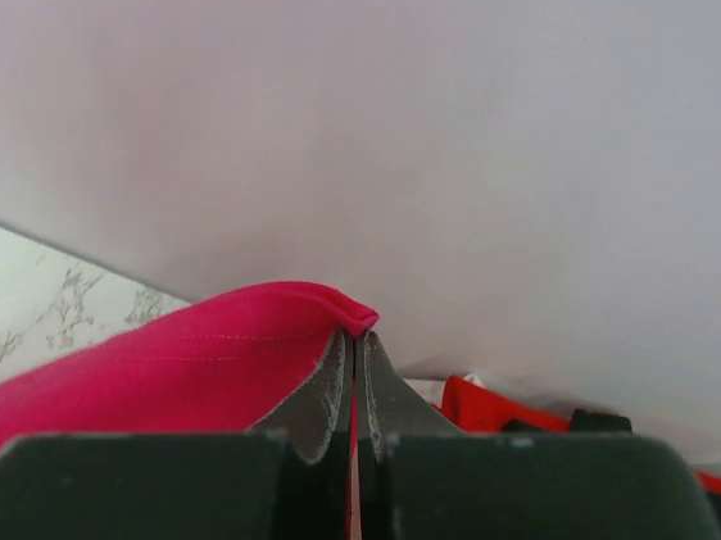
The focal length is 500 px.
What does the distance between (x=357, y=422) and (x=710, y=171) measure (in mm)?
132

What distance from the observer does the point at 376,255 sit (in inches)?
8.56

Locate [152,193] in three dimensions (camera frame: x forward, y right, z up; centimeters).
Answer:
(20.8, -8.7, 3.2)

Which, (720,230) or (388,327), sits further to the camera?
(388,327)

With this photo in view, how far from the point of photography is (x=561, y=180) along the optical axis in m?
0.160

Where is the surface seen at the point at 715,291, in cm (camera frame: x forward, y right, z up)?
(19.5, 14.0, -0.9)

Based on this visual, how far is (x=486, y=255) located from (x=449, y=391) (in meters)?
0.109

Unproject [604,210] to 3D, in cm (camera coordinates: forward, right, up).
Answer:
(16.8, 8.2, 2.0)

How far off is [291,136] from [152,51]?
4.7cm

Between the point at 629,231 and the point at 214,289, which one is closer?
the point at 629,231

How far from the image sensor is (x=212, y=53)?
5.63 inches

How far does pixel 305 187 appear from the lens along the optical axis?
0.612 feet

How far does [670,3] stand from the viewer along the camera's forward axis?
0.109m

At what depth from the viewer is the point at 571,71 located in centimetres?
12.7

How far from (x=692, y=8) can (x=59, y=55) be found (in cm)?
17.2

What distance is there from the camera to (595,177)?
156 mm

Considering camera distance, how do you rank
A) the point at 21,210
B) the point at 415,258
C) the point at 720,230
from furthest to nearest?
1. the point at 21,210
2. the point at 415,258
3. the point at 720,230

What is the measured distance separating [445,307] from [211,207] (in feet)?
0.388

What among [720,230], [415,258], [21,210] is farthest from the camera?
[21,210]

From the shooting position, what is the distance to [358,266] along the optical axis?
22.7 cm

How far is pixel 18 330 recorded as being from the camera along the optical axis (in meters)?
0.242

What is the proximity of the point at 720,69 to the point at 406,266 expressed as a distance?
0.424 ft

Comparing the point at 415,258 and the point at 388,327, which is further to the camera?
the point at 388,327
